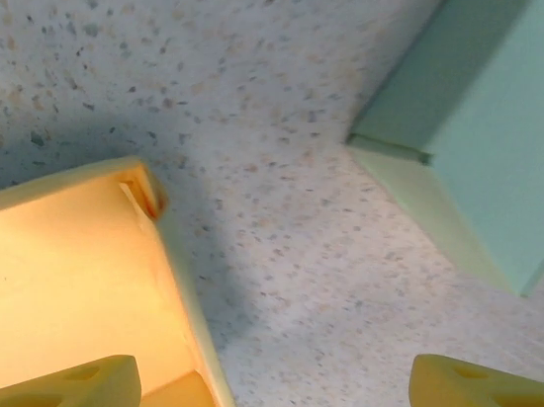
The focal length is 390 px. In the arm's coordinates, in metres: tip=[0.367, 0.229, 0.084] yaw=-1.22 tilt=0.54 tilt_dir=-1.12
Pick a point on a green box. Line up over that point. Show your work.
Green box: at (485, 119)
Where the gripper would land: (178, 257)
Offset right in the image ≈ 0.112 m
Offset up in the image ≈ 0.048 m
Image right, in the arm's axes = (cos(yaw), sin(yaw)) = (cos(-1.22), sin(-1.22)) = (0.344, -0.939)
Image up, in the arm's axes = (-sin(yaw), cos(yaw)) = (0.939, 0.344)
Move = offset right × image right + offset up × image up = 0.112 × (0.344, -0.939) + 0.048 × (0.939, 0.344) = (0.084, -0.089) m
New position = tip + move = (0.367, 0.229) + (0.084, -0.089) = (0.451, 0.140) m
Distance to move = √(0.084² + (-0.089)²) = 0.122 m
Lined up before moving (within 0.02 m)? 0.122 ≥ 0.02, so no
